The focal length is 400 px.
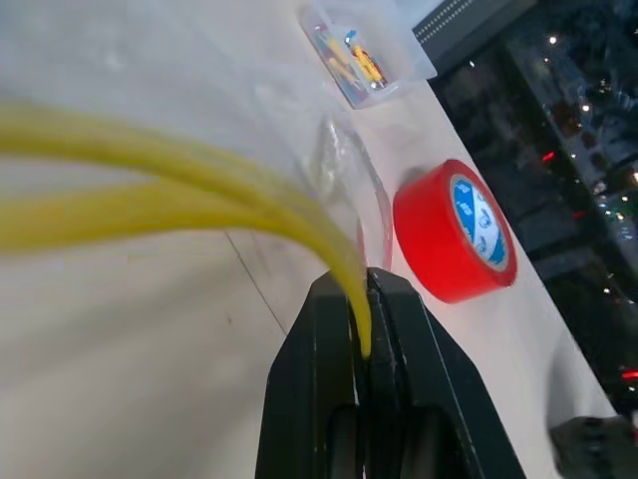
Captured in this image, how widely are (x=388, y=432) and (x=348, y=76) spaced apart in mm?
310

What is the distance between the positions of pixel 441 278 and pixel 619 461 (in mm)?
194

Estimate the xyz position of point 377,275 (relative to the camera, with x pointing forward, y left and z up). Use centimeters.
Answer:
(8.3, -1.3, -0.8)

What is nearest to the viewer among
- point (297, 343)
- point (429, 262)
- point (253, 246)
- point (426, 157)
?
point (297, 343)

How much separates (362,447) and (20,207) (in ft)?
0.42

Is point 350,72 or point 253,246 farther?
point 350,72

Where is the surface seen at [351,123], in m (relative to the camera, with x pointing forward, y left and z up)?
(0.315, -0.030, 0.093)

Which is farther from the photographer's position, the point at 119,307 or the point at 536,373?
the point at 536,373

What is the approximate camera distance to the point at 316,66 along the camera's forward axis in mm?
316

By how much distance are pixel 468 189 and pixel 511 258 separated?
6.9 centimetres

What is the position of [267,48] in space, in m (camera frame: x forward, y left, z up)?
(0.281, 0.033, 0.137)

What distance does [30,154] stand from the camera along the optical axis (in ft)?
0.43

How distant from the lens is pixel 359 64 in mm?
342

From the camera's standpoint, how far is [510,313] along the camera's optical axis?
38.0 cm

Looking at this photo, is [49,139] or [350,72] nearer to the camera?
[49,139]

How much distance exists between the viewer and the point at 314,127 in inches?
10.28

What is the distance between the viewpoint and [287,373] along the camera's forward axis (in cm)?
6.2

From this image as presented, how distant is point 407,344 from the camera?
0.212 feet

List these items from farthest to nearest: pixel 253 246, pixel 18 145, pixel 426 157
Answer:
pixel 426 157, pixel 253 246, pixel 18 145

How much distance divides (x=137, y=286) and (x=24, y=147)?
6.0 centimetres

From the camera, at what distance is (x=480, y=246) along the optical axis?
0.31 m

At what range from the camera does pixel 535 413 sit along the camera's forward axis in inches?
13.12

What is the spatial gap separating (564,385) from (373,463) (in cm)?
43.6
